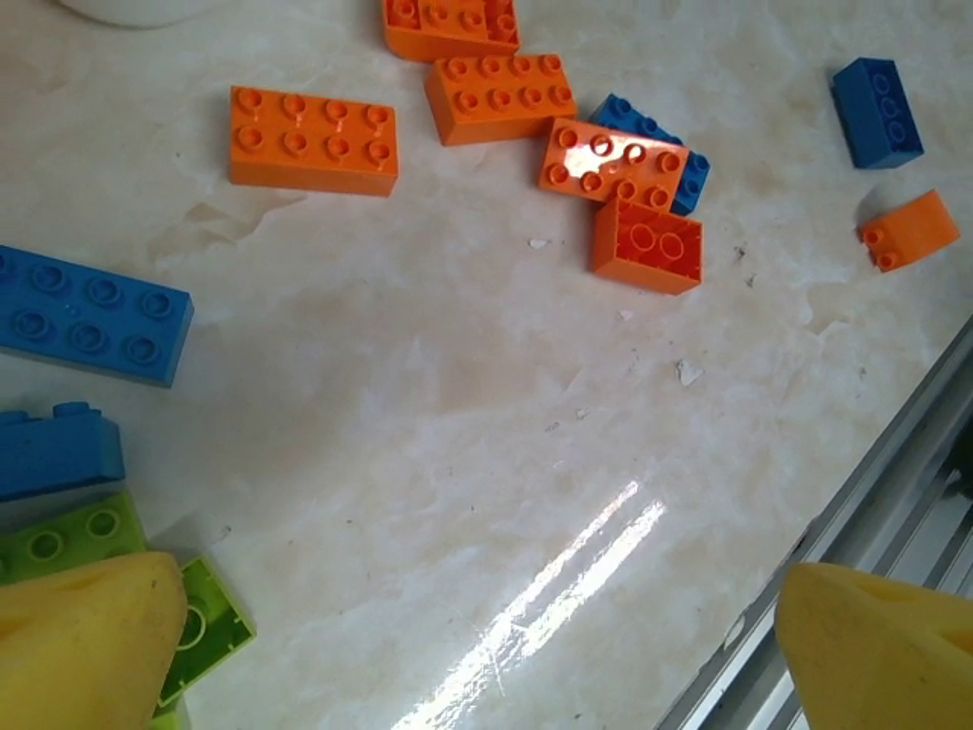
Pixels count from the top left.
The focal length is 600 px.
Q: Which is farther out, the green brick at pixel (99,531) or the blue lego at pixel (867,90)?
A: I'd go with the blue lego.
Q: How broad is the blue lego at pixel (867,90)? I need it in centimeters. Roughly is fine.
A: Probably around 4 cm.
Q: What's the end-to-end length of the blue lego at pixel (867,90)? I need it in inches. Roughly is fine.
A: About 3 in, I think.
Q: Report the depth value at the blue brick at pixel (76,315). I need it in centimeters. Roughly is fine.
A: Maybe 19 cm.
